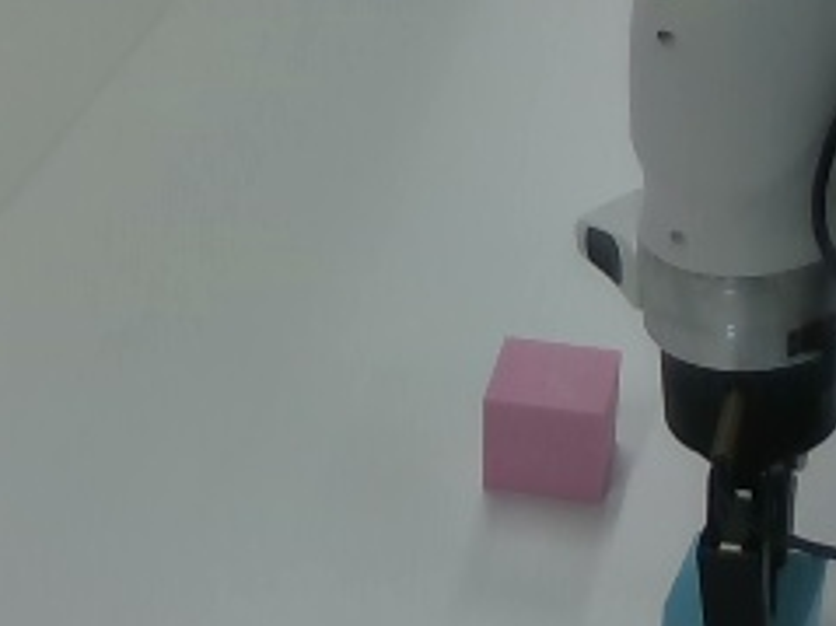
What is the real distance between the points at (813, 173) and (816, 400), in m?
0.116
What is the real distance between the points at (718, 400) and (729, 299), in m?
0.058
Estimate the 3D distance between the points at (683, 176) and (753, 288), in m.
0.055
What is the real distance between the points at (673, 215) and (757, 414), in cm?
10.0
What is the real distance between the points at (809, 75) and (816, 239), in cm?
7.4
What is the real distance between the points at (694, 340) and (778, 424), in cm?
5.7
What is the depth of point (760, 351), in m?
0.855
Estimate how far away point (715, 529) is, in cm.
93.9
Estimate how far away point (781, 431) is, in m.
0.887
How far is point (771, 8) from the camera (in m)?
0.769
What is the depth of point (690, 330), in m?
0.862
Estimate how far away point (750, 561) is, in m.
0.891
